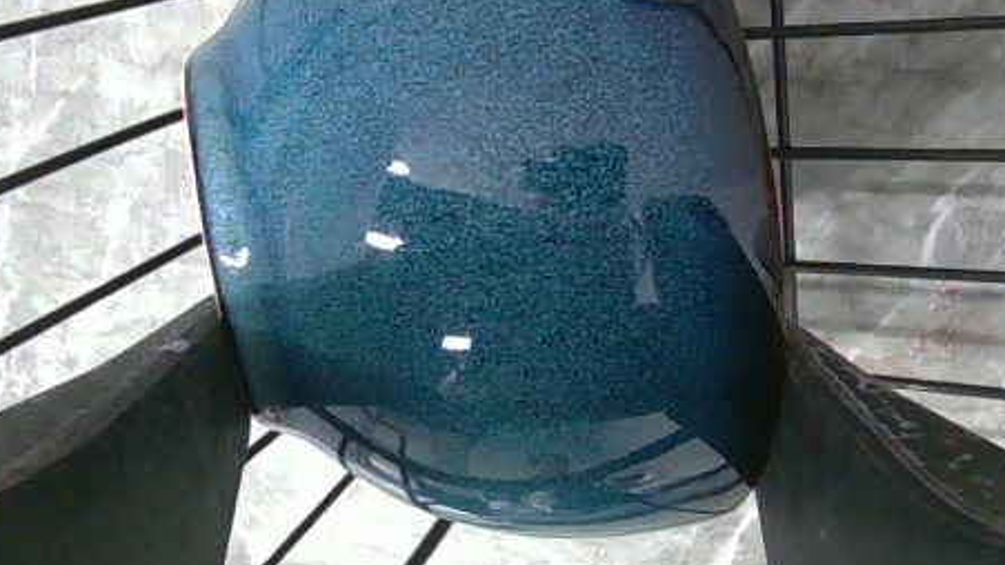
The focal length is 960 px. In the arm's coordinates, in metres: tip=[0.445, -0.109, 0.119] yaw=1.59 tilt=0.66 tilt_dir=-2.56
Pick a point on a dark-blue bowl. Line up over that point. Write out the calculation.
Dark-blue bowl: pixel (479, 116)
Spot straight below the gripper: (511, 323)
Offset right in the picture: about 0.010 m, after correcting for the viewing angle (in raw pixels, the point is left of the landing spot)
Offset up in the picture: about 0.041 m
Picture right, in the arm's axes = (cos(yaw), sin(yaw)) = (cos(1.59), sin(1.59)) = (-0.019, 1.000)
Picture up, in the arm's axes = (-sin(yaw), cos(yaw)) = (-1.000, -0.019)
Move = offset right * picture right + offset up * picture up = 0.010 * (-0.019, 1.000) + 0.041 * (-1.000, -0.019) = (-0.041, 0.009) m
Target = tip + move = (0.445, -0.109) + (-0.041, 0.009) = (0.404, -0.100) m
Length of the move = sqrt((-0.041)^2 + 0.009^2) = 0.042 m
Already lined up (within 0.02 m)? 0.042 >= 0.02, so no
